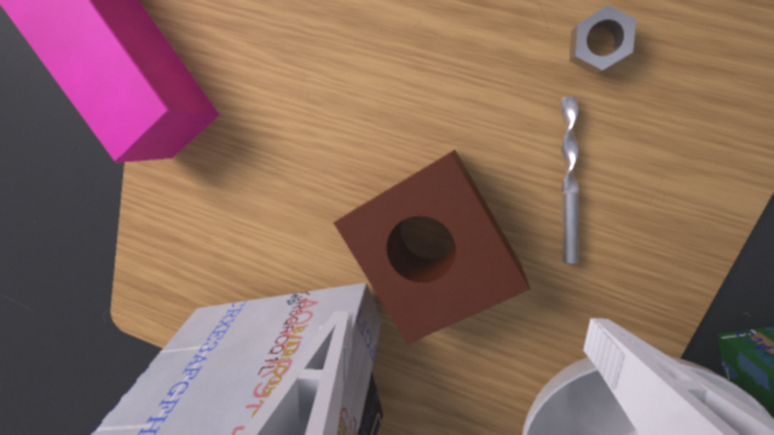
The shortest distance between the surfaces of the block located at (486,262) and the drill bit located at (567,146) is 2 centimetres.
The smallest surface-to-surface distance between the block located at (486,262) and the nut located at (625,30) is 7 centimetres.
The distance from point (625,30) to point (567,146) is 6 centimetres.
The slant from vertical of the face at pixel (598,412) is 90 degrees.
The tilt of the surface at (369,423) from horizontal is 90 degrees.
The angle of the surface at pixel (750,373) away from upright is 0 degrees.
